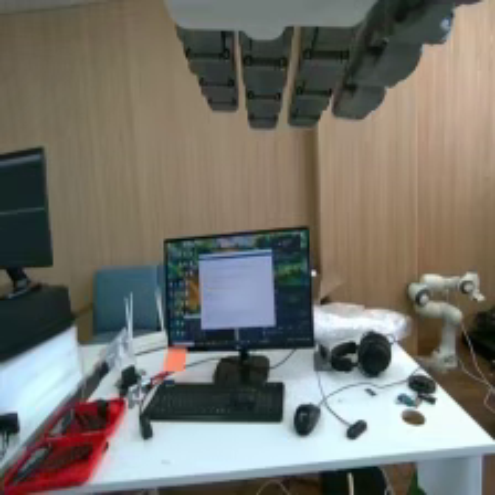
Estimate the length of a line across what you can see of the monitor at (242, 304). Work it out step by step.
Real size ~ 53.8 cm
Edge pixels: (166, 308), (309, 302)
Size in pixels = sqrt((309 - 166)**2 + (308 - 302)**2) = 143 px
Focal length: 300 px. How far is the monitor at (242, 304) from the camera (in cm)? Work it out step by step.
Distance from the camera = focal length * real size / size in pixels = 300 * 53.8 / 143 = 112.9 cm
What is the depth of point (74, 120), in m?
2.763
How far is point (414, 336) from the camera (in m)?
2.646
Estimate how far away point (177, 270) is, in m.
1.153
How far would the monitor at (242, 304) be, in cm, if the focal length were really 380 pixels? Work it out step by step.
Distance from the camera = focal length * real size / size in pixels = 380 * 53.8 / 143 = 143.0 cm
